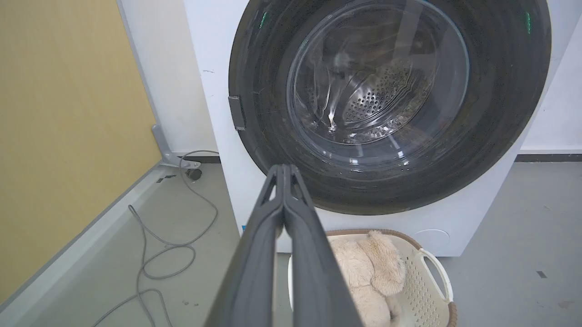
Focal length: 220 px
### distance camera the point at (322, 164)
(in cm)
I'd estimate 47.2cm.

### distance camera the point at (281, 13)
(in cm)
I'd estimate 31.4cm.

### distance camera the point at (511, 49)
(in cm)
I'd estimate 30.1cm.

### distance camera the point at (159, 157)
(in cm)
I'd estimate 107.2cm.

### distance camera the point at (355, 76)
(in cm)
I'd estimate 41.9cm.

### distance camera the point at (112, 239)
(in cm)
I'd estimate 78.4cm.

